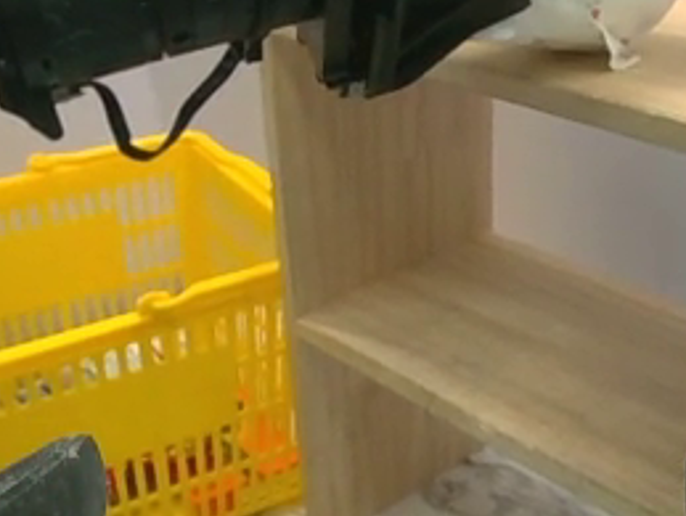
Which lies at the greater depth: the spot at pixel <581, 194> or the spot at pixel <165, 51>?
(A) the spot at pixel <165, 51>
(B) the spot at pixel <581, 194>
Answer: (B) the spot at pixel <581, 194>
Is it the spot at pixel <184, 88> or the spot at pixel <433, 355> that's farther from the camera?
(A) the spot at pixel <184, 88>
(B) the spot at pixel <433, 355>
Answer: (A) the spot at pixel <184, 88>
Going by depth from the camera, is the spot at pixel <213, 459> the nearer one relative to the spot at pixel <149, 228>?
(A) No
(B) Yes
Answer: (B) Yes
Guess how far the spot at pixel <639, 472> is from the lens.
(A) 55.2 cm
(B) 31.1 cm
Answer: (A) 55.2 cm
need distance the spot at pixel <639, 472> to the spot at pixel <165, 51>
(A) 71.4 cm
(B) 34.1 cm
Answer: (B) 34.1 cm
Estimate how far the spot at pixel <213, 459> lies from the spot at pixel <581, 194> in the physical scene.
(A) 37.0 cm
(B) 18.0 cm
Answer: (A) 37.0 cm
